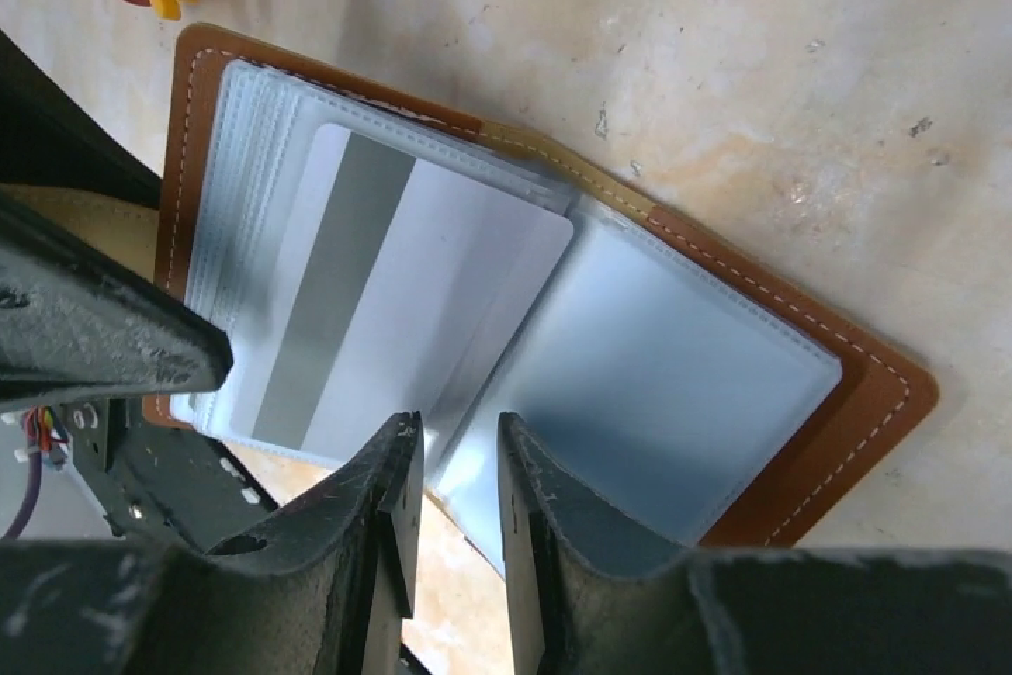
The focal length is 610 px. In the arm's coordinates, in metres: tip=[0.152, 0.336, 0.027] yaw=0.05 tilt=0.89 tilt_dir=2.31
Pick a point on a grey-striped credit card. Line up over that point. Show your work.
Grey-striped credit card: pixel (397, 281)
Going straight down, the gripper lands at: (471, 418)
Offset right in the picture ≈ -0.004 m
Offset up in the picture ≈ 0.036 m
Picture right, in the arm's axes = (cos(yaw), sin(yaw)) = (cos(0.05), sin(0.05)) = (0.999, 0.050)
Picture up, in the arm's axes = (-sin(yaw), cos(yaw)) = (-0.050, 0.999)
Move = offset right × picture right + offset up × picture up = -0.004 × (0.999, 0.050) + 0.036 × (-0.050, 0.999) = (-0.006, 0.036) m
New position = tip + move = (0.152, 0.336) + (-0.006, 0.036) = (0.146, 0.372) m
Distance to move = √((-0.006)² + 0.036²) = 0.036 m
Lined up to begin with (within 0.02 m)? 0.036 ≥ 0.02, so no
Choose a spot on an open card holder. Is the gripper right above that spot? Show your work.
Open card holder: pixel (867, 401)
Going straight down, the gripper lands at: (471, 418)
Offset right in the picture ≈ 0.082 m
Offset up in the picture ≈ 0.021 m
Picture right, in the arm's axes = (cos(yaw), sin(yaw)) = (cos(0.05), sin(0.05)) = (0.999, 0.050)
Picture up, in the arm's axes = (-sin(yaw), cos(yaw)) = (-0.050, 0.999)
Move = offset right × picture right + offset up × picture up = 0.082 × (0.999, 0.050) + 0.021 × (-0.050, 0.999) = (0.081, 0.025) m
New position = tip + move = (0.152, 0.336) + (0.081, 0.025) = (0.233, 0.361) m
Distance to move = √(0.081² + 0.025²) = 0.085 m
Lined up (within 0.02 m)? 0.085 ≥ 0.02, so no
